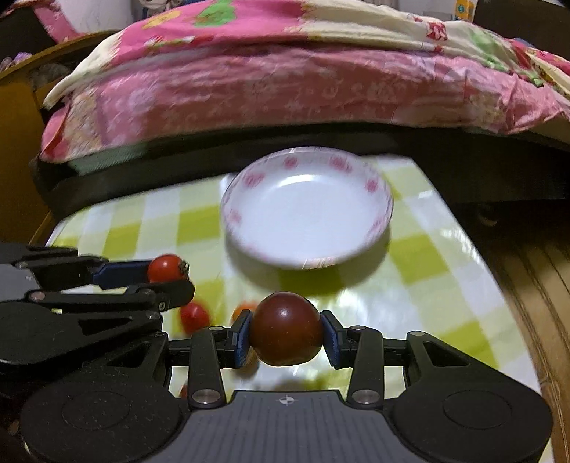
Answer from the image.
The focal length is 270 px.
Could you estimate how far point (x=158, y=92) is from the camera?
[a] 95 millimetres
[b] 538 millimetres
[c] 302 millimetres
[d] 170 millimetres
[c] 302 millimetres
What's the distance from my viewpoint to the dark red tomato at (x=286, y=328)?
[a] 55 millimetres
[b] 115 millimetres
[b] 115 millimetres
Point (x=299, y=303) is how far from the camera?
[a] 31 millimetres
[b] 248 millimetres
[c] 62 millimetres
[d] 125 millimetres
[d] 125 millimetres
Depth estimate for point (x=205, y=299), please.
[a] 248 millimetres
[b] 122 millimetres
[a] 248 millimetres
